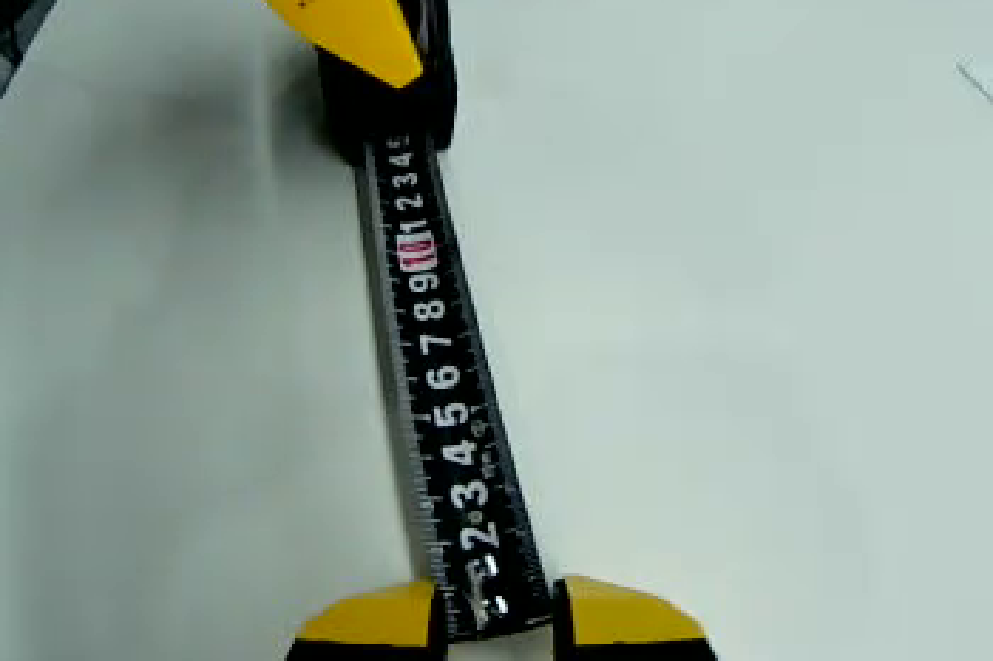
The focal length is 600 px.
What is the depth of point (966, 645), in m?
0.11
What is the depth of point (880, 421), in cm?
15.3
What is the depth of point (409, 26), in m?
0.17
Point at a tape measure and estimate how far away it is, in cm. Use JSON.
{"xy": [472, 514], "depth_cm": 12.2}
